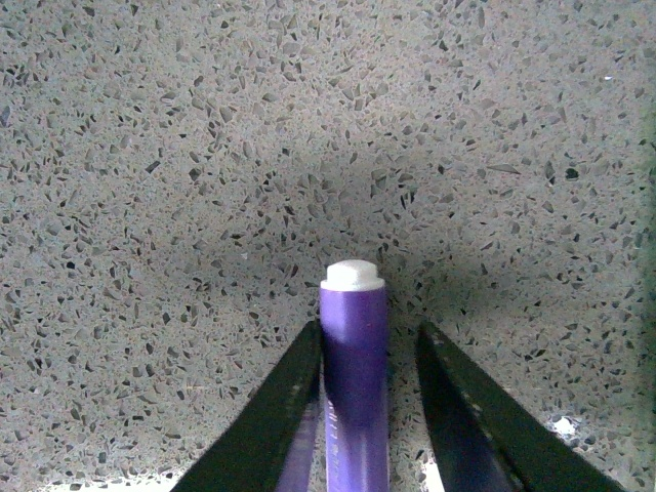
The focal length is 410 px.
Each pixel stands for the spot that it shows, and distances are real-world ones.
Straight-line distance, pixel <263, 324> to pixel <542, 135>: 8.4 centimetres.
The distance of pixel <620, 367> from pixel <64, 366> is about 14.2 centimetres.
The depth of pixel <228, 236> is 10.3 centimetres.
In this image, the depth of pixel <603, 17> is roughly 9.9 centimetres.
